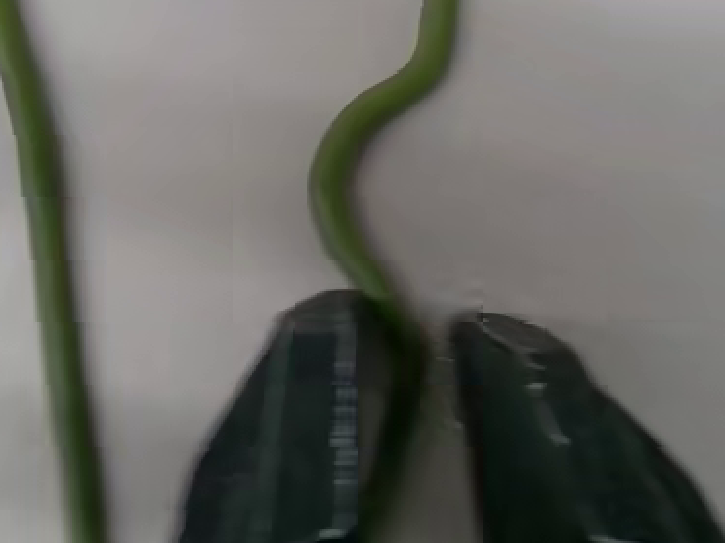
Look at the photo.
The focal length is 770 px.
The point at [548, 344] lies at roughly 0.082m from the camera.
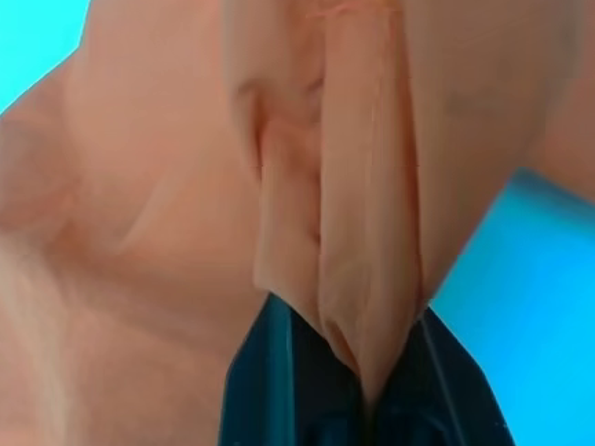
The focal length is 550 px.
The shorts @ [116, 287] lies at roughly 0.118m from the camera.
